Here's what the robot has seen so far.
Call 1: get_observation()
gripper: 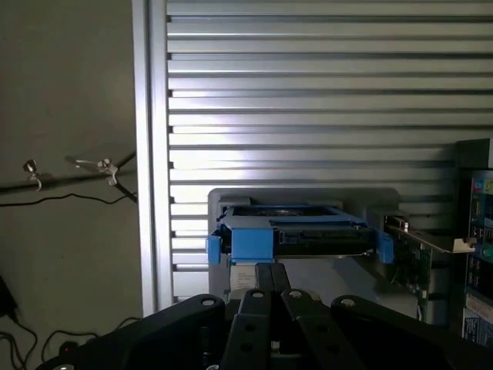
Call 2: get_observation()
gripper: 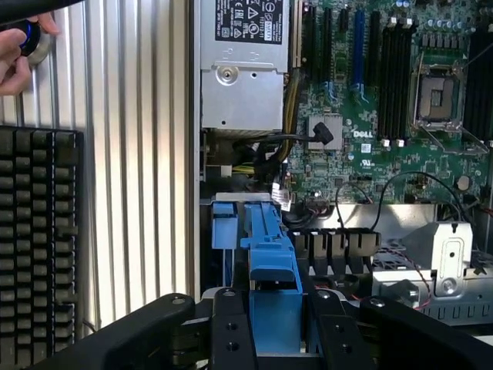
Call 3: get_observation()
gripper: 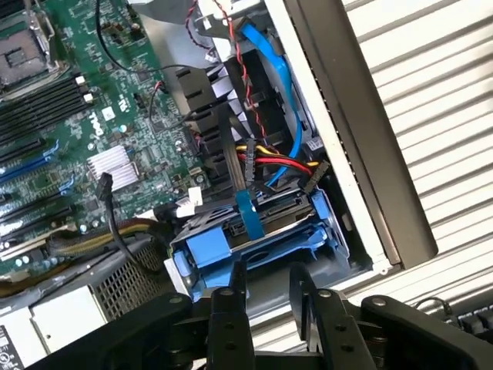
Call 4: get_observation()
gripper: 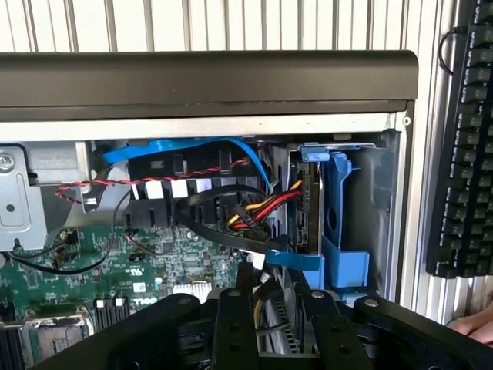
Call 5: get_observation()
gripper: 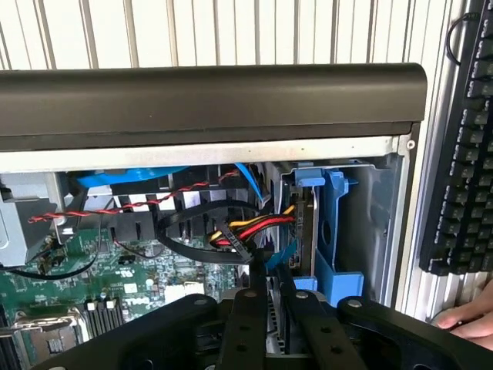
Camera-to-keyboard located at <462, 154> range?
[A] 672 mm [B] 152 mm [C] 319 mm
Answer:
C
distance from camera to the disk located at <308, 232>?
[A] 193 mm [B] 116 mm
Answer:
A
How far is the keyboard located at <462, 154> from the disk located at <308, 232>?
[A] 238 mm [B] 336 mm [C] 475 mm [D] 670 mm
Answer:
A
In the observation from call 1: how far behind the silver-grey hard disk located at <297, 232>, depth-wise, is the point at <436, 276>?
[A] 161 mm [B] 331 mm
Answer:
A
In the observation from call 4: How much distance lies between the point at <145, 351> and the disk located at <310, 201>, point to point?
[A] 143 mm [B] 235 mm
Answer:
A
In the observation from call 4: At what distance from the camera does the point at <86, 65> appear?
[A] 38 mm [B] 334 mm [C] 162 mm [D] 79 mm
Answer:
C
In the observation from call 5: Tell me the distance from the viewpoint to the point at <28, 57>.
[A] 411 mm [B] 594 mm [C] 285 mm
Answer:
C
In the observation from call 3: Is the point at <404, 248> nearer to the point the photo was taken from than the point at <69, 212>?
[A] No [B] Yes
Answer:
B
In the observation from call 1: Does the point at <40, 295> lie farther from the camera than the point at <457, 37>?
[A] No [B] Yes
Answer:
B
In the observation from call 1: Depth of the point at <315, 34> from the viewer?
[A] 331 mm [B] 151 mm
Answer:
A
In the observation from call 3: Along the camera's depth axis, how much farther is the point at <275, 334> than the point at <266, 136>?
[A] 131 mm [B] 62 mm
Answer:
A
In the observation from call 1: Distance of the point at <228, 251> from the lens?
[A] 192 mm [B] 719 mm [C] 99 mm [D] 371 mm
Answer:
A
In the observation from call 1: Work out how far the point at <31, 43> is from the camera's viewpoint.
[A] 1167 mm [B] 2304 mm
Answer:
A
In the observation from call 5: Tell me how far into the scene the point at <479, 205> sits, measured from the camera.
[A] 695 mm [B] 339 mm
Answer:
B
